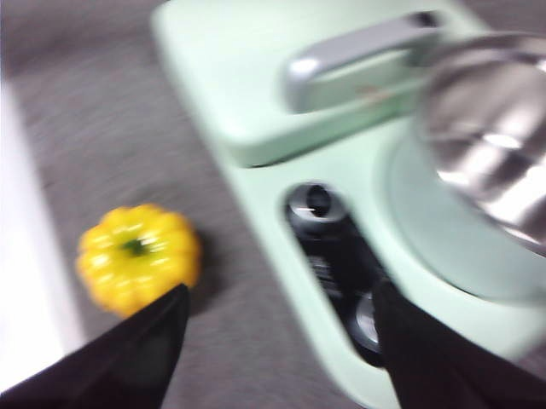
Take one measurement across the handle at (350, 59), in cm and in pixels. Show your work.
Real size ≈ 12.0 cm
Edge pixels: (285, 89), (436, 20)
Size in the image = √((436 - 285)² + (89 - 20)²) = 166 px
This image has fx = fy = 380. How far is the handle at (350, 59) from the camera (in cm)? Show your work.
Distance from the camera = focal length × real size / size in the image = 380 × 12.0 / 166 = 27.5 cm
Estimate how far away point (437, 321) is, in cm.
9.4
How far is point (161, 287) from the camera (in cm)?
25.7
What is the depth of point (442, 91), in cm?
25.7
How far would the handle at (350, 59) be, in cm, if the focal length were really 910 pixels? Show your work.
Distance from the camera = focal length × real size / size in the image = 910 × 12.0 / 166 = 65.8 cm
